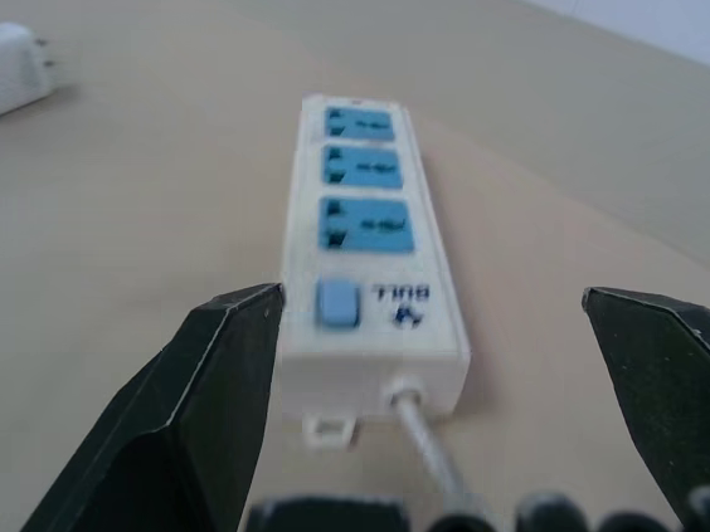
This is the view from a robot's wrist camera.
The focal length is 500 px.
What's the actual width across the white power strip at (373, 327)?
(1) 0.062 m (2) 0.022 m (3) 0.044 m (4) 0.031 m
1
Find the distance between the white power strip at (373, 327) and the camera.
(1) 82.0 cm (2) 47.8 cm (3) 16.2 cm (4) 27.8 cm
3
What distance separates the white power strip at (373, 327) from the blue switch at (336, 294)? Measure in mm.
16 mm
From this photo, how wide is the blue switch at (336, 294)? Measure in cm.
1.4 cm
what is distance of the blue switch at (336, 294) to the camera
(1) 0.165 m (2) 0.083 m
1
